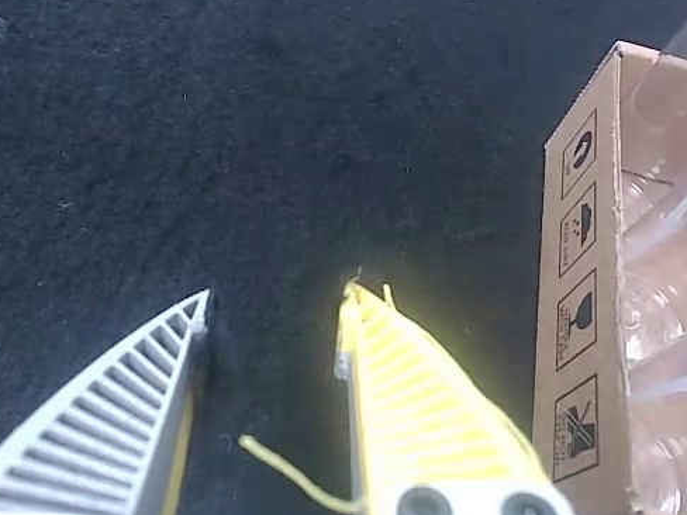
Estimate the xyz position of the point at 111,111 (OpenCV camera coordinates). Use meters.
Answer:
(-0.079, -0.050, 0.212)

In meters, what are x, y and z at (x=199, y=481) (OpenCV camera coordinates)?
(-0.035, 0.054, 0.155)

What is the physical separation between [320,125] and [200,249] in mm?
65

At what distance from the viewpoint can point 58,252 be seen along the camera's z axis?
179 mm

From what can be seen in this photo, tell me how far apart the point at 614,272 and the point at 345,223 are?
3.06 inches

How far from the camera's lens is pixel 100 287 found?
17.5 centimetres

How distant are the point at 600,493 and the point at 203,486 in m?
0.09

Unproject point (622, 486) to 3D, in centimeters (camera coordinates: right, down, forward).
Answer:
(5.3, 4.3, 12.7)

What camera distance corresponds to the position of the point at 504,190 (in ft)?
0.70

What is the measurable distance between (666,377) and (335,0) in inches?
7.28

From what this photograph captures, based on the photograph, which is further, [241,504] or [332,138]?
[332,138]

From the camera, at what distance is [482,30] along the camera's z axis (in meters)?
0.26

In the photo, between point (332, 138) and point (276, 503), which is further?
point (332, 138)

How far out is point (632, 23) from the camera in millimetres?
273

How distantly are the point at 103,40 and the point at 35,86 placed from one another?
0.03 m

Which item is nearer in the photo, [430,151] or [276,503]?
[276,503]

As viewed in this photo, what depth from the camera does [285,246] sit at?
19.0 cm

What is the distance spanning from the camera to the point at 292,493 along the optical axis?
158mm

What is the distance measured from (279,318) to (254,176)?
0.05 meters

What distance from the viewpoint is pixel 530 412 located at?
17.4 cm

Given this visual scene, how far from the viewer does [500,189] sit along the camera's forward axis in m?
0.21
